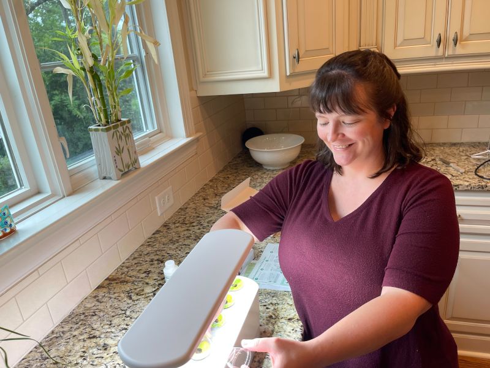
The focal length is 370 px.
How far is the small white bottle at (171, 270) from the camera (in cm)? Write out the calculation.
Edge pixels: (177, 265), (165, 282)
Actual size ≈ 6.2 cm
Size in the image = sqrt((177 - 165)^2 + (282 - 265)^2) = 21 px
Distance = focal length * actual size / size in the image = 370 * 6.2 / 21 = 109.2 cm
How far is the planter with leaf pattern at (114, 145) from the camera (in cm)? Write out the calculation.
Edge pixels: (109, 125), (120, 178)
Actual size ≈ 18.5 cm
Size in the image = sqrt((120 - 109)^2 + (178 - 125)^2) = 54 px
Distance = focal length * actual size / size in the image = 370 * 18.5 / 54 = 126.8 cm
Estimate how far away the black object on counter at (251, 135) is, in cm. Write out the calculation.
Edge pixels: (242, 145), (263, 131)
Actual size ≈ 17.0 cm
Size in the image = sqrt((263 - 242)^2 + (145 - 131)^2) = 25 px
Distance = focal length * actual size / size in the image = 370 * 17.0 / 25 = 251.6 cm
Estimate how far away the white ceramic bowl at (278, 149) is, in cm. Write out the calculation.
Edge pixels: (245, 143), (303, 143)
Actual size ≈ 34.5 cm
Size in the image = 303 - 245 = 58 px
Distance = focal length * actual size / size in the image = 370 * 34.5 / 58 = 220.1 cm
